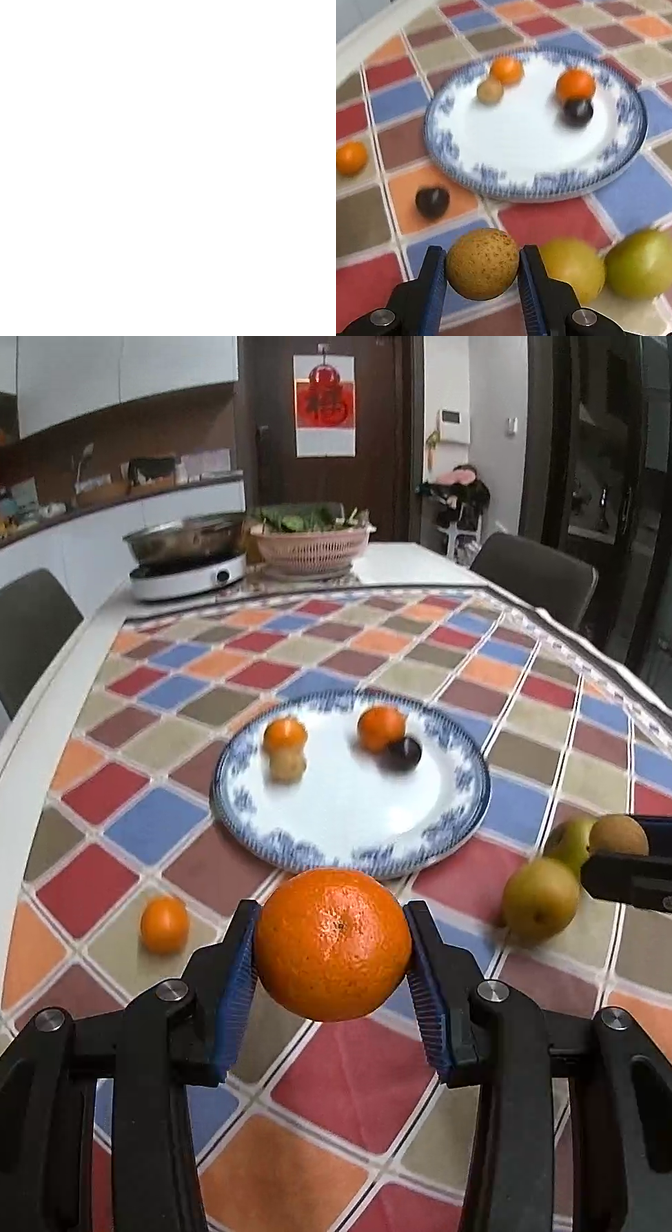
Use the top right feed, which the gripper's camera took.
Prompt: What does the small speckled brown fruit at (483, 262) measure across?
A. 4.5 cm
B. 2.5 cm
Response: B.

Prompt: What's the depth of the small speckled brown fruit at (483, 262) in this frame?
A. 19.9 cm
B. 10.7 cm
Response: B.

